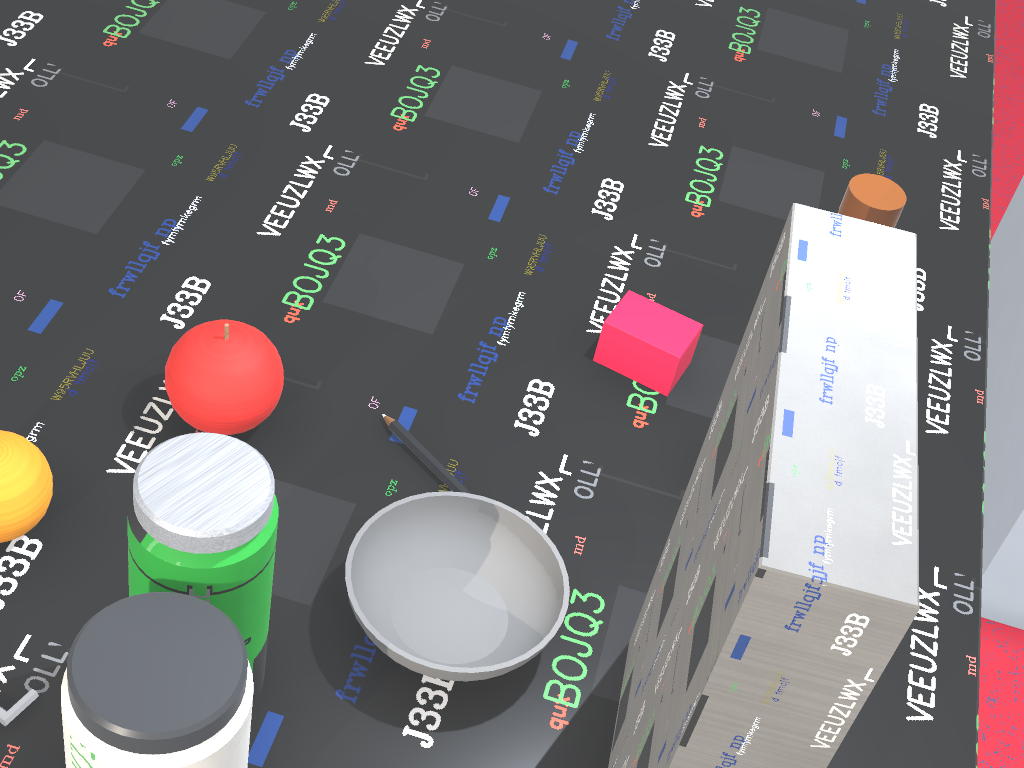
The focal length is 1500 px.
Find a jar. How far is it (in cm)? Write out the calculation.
Pixel: (157, 687)
Edge pixels: (63, 680), (252, 680)
Apparent size = 252 − 63 = 189 px
Real size ≈ 7.6 cm
Distance = focal length × real size ÷ apparent size = 1500 × 7.6 ÷ 189 = 60.3 cm
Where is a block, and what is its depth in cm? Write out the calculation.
Pixel: (647, 342)
Edge pixels: (604, 322), (689, 362)
Apparent size = √((689 − 604)² + (362 − 322)²) = 94 px
Real size ≈ 6.2 cm
Distance = focal length × real size ÷ apparent size = 1500 × 6.2 ÷ 94 = 98.9 cm
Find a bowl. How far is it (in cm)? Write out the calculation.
Pixel: (456, 585)
Edge pixels: (347, 586), (568, 586)
Apparent size = 568 − 347 = 221 px
Real size ≈ 11.7 cm
Distance = focal length × real size ÷ apparent size = 1500 × 11.7 ÷ 221 = 79.4 cm
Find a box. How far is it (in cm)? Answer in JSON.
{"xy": [790, 520], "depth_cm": 48.5}
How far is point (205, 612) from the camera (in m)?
0.637
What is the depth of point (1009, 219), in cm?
241.6
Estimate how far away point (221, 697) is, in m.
0.609
